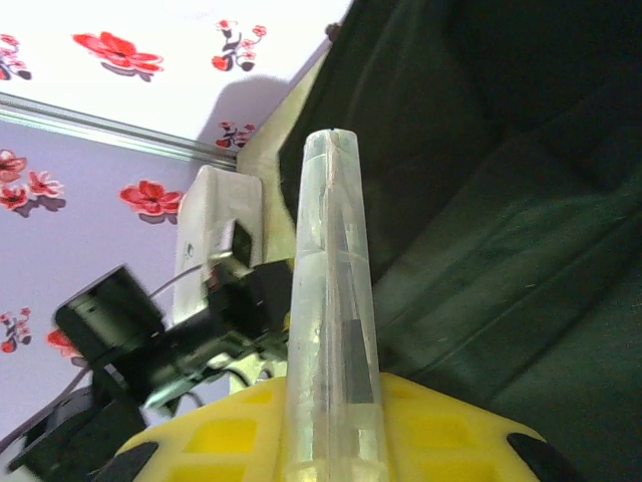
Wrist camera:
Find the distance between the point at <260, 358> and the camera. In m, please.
Its depth is about 0.347 m.
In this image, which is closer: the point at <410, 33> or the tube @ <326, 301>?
It's the tube @ <326, 301>.
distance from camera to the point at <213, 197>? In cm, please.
Approximately 59.4 cm.
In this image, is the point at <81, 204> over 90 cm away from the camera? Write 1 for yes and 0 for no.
0
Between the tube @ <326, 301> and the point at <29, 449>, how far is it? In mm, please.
About 304 mm.
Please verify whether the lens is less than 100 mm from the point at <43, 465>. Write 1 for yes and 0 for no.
0
